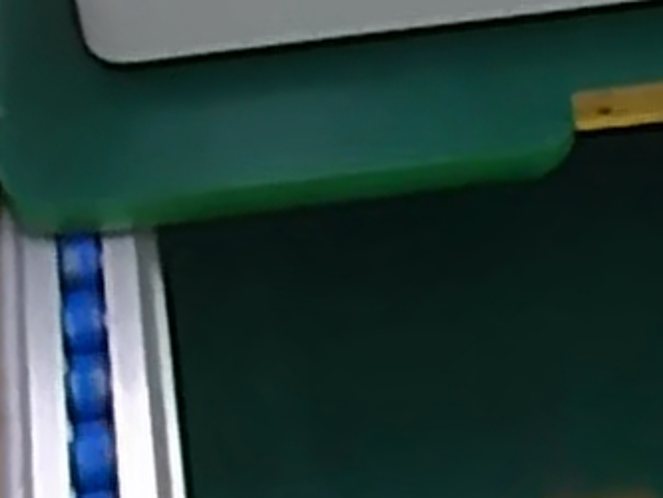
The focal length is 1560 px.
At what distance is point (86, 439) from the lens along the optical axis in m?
0.749

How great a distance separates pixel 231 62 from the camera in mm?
824

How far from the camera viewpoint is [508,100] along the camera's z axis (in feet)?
2.709

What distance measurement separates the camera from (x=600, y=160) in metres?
1.115

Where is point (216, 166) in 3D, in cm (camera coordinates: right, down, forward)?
(-6.0, -4.3, 80.3)

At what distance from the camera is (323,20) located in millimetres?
819

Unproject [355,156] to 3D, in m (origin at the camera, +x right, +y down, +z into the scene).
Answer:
(0.012, -0.048, 0.814)

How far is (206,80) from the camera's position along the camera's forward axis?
2.698 feet

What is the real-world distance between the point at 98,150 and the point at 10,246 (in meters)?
0.067

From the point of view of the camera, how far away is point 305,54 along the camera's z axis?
2.724 ft

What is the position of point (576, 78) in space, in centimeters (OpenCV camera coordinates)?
(12.9, -9.0, 82.7)

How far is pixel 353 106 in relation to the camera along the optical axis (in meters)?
0.820

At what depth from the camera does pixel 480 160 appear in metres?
0.827
